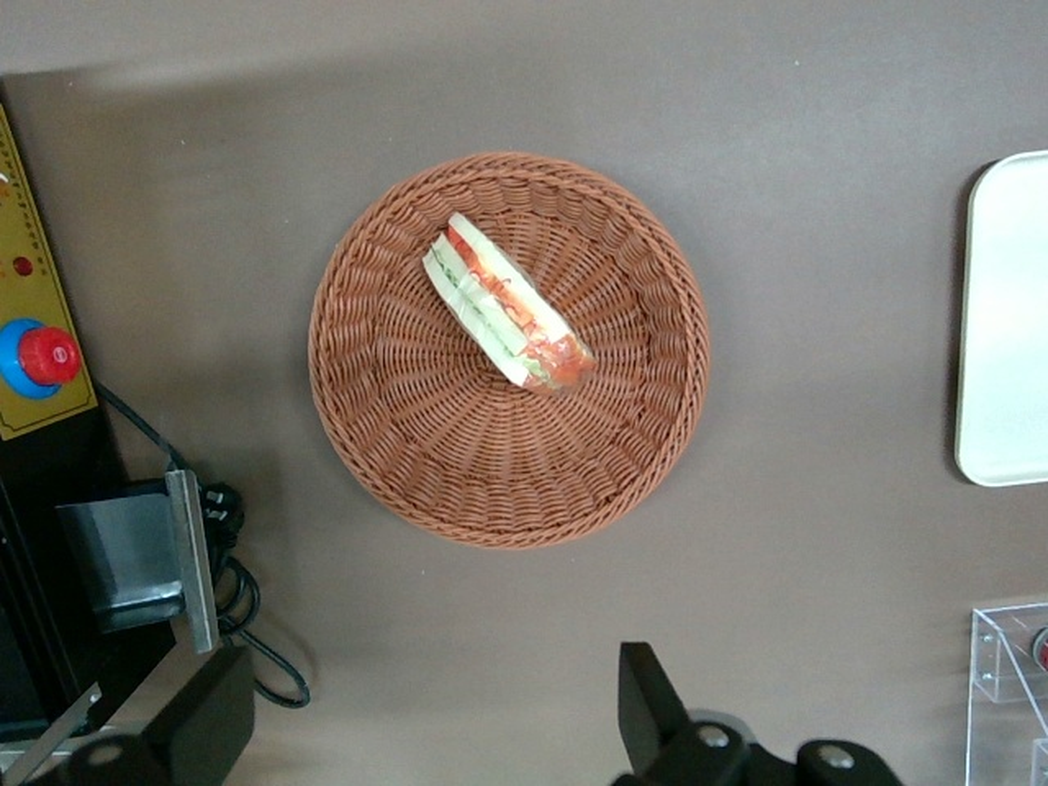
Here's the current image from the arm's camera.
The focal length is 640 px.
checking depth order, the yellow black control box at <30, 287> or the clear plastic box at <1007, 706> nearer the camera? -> The yellow black control box
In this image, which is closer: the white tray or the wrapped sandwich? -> The wrapped sandwich
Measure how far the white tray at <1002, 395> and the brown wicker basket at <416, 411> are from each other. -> ~18.9in
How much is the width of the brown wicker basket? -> ~11.4in
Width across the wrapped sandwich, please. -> ~2.0in
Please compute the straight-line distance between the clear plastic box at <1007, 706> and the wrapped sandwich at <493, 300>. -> ~24.3in
